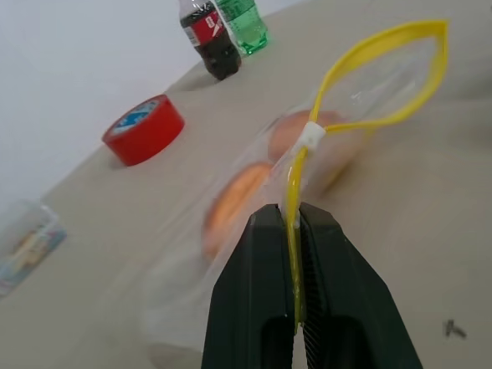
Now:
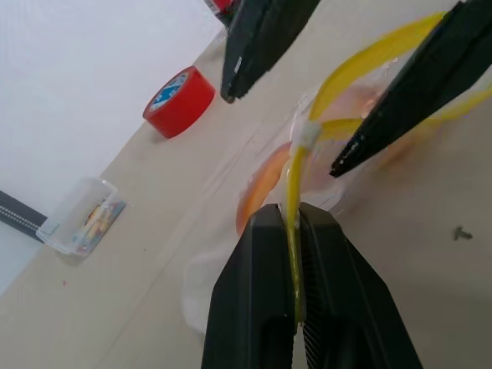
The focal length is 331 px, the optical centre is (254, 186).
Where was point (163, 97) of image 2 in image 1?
[128, 122]
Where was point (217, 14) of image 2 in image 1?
[197, 47]
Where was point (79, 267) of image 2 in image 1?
out of view
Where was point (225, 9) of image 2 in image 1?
[205, 44]
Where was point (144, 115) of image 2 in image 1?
[103, 139]
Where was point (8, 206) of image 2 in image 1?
out of view
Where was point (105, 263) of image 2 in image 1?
[28, 303]
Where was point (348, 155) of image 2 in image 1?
moved
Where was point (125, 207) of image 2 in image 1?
[64, 239]
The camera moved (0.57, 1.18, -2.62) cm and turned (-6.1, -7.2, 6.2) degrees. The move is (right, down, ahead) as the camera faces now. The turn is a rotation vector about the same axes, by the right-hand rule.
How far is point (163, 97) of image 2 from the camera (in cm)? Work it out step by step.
Match in image 1: (128, 122)
Lens distortion: small
With the camera's turn undone = (128, 122) rotated by (6.1, 7.2, -6.2) degrees = (163, 100)
Parallax in y = 100 − 97 = 3 px, too small to triangulate
Depth ≈ 51.7 cm
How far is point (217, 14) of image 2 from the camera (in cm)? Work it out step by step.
Match in image 1: (197, 47)
Lens distortion: small
With the camera's turn undone = (197, 47) rotated by (6.1, 7.2, -6.2) degrees = (220, 11)
Parallax in x = 220 − 217 = 3 px, too small to triangulate
Depth ≈ 55.4 cm
